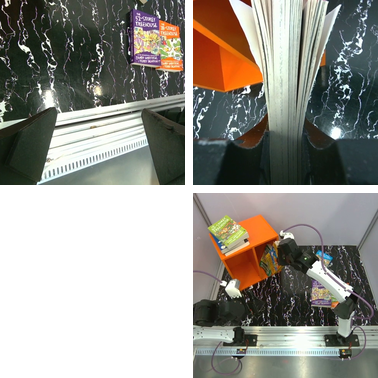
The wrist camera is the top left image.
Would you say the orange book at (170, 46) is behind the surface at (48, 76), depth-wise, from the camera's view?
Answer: yes
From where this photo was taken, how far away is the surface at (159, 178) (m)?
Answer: In this image, the depth of the surface at (159, 178) is roughly 0.107 m.
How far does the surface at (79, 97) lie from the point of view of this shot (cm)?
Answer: The camera is separated from the surface at (79, 97) by 44.7 cm.
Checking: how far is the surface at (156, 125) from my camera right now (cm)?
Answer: The surface at (156, 125) sits 11.3 cm from the camera.
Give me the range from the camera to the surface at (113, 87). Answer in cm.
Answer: Seen from the camera, the surface at (113, 87) lies at a depth of 50.2 cm.
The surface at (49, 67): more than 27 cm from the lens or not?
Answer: yes
